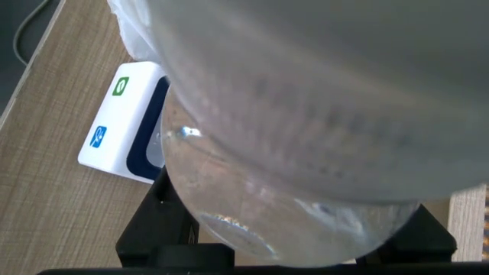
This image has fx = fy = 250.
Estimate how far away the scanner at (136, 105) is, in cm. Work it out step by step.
Physical size ≈ 10.8 cm
Opposite edges: (116, 174), (149, 61)
Size in the image = sqrt((149 - 116)^2 + (174 - 61)^2) = 118 px
Distance from the camera = focal length * physical size / size in the image = 250 * 10.8 / 118 = 22.9 cm
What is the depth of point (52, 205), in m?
0.214
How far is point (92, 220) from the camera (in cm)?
23.6
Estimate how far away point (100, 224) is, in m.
0.242
